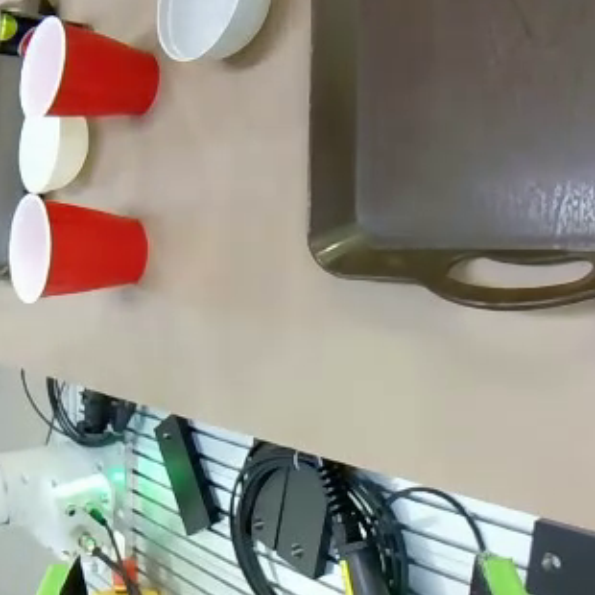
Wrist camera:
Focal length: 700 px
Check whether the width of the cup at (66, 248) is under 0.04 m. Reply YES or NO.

NO.

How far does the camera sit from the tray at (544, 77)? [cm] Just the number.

32.6

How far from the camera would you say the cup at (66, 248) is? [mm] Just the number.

567

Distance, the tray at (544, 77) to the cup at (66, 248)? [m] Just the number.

0.402

